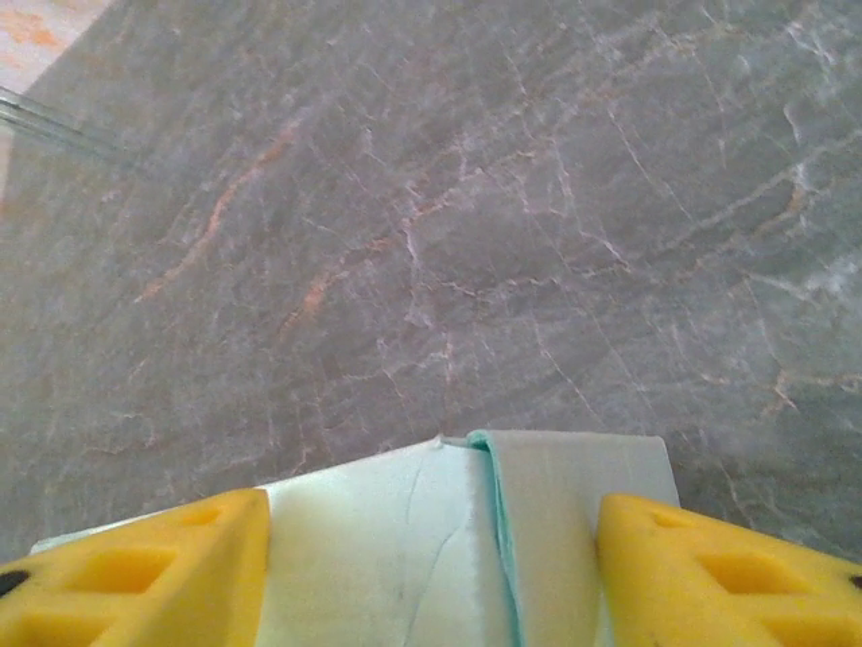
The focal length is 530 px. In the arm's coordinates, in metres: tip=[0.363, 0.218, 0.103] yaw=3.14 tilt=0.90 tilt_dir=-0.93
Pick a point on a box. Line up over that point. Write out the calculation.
Box: at (362, 538)
Going straight down, the gripper lands at: (438, 517)
Offset right in the image ≈ -0.005 m
Offset up in the image ≈ -0.002 m
Image right, in the arm's axes = (cos(yaw), sin(yaw)) = (cos(3.14), sin(3.14)) = (-1.000, 0.002)
Image up, in the arm's axes = (-sin(yaw), cos(yaw)) = (-0.002, -1.000)
Move = offset right * image right + offset up * image up = -0.005 * (-1.000, 0.002) + (-0.002) * (-0.002, -1.000) = (0.005, 0.002) m
Target = tip + move = (0.363, 0.218) + (0.005, 0.002) = (0.368, 0.220) m
Distance to move = sqrt(0.005^2 + 0.002^2) = 0.005 m
Lined up to begin with (within 0.02 m)? 0.005 < 0.02, so yes
